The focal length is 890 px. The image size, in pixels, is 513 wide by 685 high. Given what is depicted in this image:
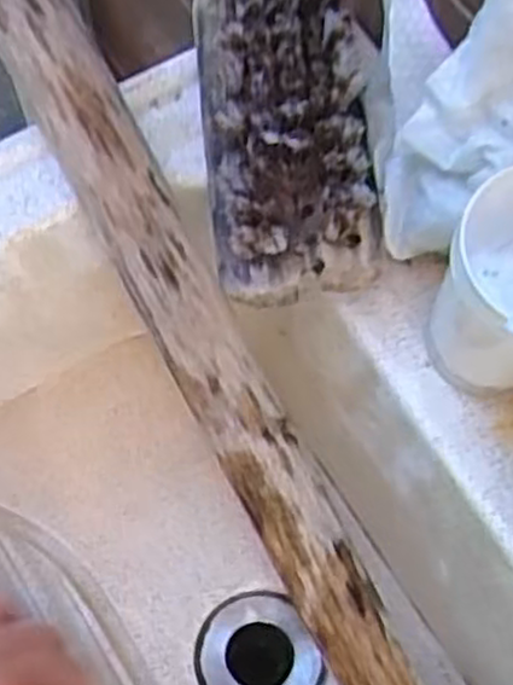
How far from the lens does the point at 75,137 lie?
341mm

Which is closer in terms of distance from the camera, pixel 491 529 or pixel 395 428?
pixel 491 529

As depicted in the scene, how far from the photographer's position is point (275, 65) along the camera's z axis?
0.357m

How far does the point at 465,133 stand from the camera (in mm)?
320

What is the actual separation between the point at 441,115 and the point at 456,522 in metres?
0.152

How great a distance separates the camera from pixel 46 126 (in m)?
0.349

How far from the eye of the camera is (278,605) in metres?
0.428

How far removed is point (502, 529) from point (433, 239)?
0.112 m

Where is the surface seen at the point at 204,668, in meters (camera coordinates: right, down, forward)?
(-0.025, 0.157, 0.412)

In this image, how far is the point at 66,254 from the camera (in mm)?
387

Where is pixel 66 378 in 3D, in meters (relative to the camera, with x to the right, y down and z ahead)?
(-0.100, 0.019, 0.464)

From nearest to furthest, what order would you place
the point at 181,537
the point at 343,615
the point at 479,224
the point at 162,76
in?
the point at 479,224 → the point at 343,615 → the point at 162,76 → the point at 181,537

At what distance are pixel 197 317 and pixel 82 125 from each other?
8.1cm

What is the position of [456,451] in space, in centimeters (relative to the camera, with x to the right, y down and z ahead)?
(7.6, 4.1, 33.7)

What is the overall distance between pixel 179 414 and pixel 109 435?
0.038 metres

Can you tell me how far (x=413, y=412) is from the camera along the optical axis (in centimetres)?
34.4

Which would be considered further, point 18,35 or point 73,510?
point 73,510

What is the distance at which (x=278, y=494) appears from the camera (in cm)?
34.7

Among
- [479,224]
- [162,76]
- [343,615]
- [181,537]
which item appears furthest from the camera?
[181,537]

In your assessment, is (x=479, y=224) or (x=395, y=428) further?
(x=395, y=428)

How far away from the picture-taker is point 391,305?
1.190 feet

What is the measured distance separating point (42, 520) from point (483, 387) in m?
0.224

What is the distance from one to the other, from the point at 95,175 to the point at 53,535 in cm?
18.6
